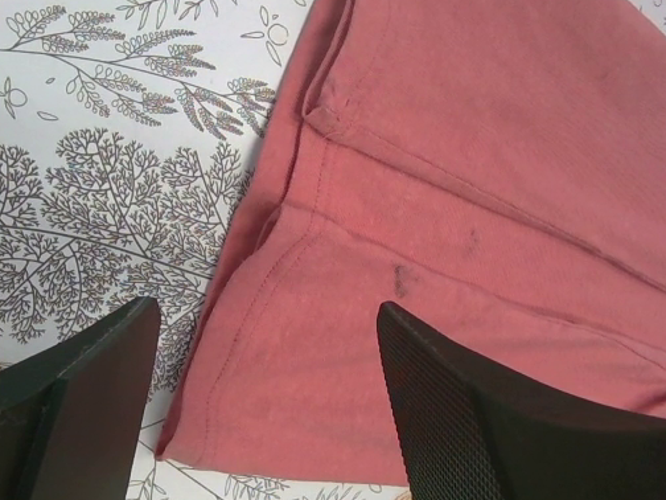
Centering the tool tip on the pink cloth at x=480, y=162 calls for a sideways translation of 10 centimeters right.
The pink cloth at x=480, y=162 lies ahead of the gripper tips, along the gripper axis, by 11 centimeters.
